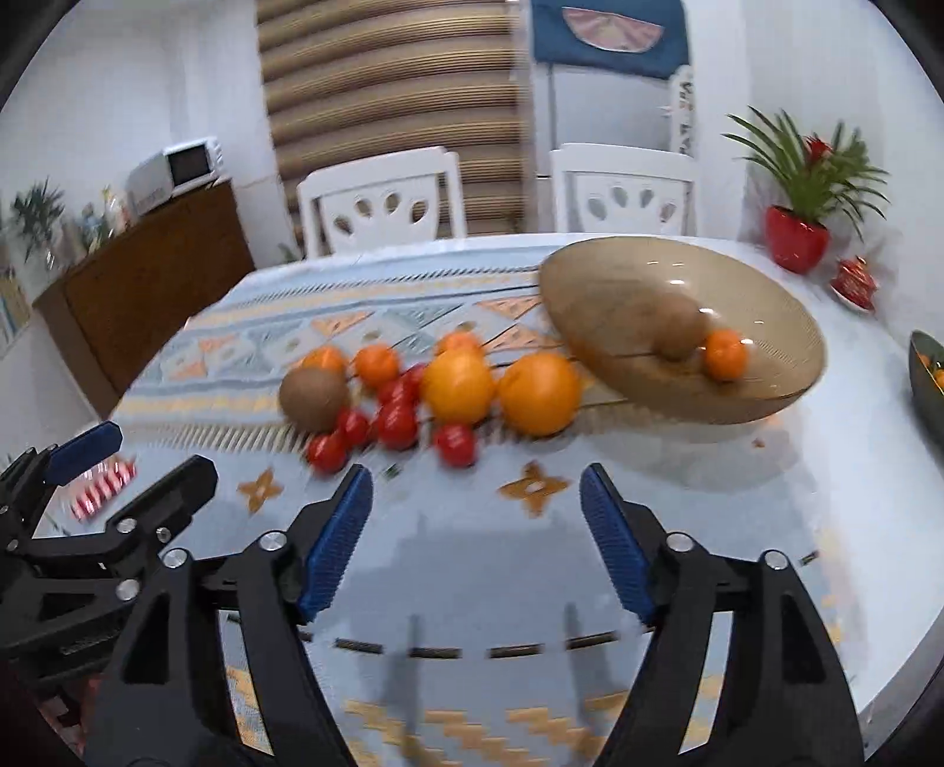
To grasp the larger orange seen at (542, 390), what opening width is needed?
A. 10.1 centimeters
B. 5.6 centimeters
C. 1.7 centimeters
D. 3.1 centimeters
B. 5.6 centimeters
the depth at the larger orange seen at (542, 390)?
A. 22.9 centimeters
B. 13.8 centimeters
A. 22.9 centimeters
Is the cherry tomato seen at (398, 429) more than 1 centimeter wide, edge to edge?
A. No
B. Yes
B. Yes
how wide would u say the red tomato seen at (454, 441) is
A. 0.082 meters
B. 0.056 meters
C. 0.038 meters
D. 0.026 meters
D. 0.026 meters
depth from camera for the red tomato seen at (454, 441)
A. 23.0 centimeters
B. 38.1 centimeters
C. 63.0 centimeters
A. 23.0 centimeters
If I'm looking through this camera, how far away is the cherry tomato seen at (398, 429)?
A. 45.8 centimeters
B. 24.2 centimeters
B. 24.2 centimeters
